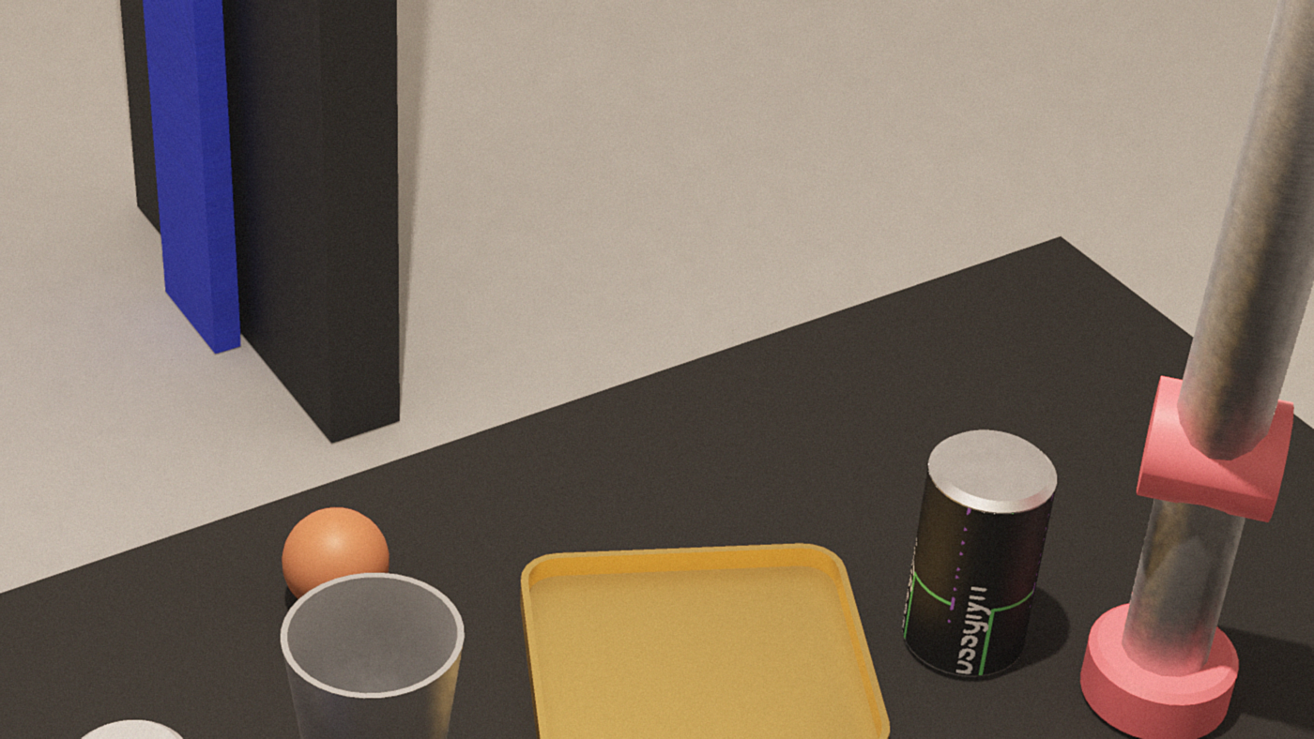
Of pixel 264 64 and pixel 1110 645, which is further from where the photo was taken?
pixel 264 64

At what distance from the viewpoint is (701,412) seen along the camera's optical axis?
1.464 metres

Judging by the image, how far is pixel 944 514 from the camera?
123.5 centimetres

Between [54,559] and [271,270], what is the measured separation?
0.425m

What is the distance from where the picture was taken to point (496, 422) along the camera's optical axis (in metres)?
2.875

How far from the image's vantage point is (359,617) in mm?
1173

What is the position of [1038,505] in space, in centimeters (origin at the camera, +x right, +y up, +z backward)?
(19.3, -6.8, -122.5)

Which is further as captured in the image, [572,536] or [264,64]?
[264,64]

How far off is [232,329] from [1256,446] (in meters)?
1.954

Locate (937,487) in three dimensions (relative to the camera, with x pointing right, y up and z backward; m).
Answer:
(0.142, -0.060, -1.233)

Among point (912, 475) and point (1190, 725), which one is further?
point (912, 475)

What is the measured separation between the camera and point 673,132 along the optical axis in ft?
11.248

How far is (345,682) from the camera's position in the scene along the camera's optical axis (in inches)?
46.79

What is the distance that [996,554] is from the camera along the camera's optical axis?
4.053ft

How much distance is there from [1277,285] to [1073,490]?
0.376 metres

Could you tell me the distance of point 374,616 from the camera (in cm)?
117.4

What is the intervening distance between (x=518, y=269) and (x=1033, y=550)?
1936mm
